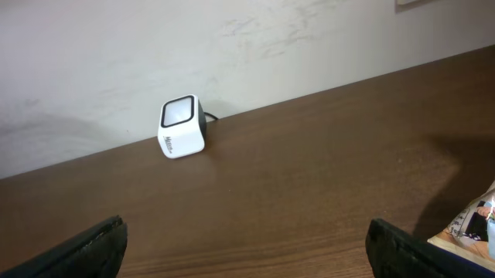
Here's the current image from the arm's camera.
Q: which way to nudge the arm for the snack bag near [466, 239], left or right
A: Right.
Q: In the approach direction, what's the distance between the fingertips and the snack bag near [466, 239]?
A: 0.079 m.
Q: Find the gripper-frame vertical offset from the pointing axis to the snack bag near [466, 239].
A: 0.087 m down.
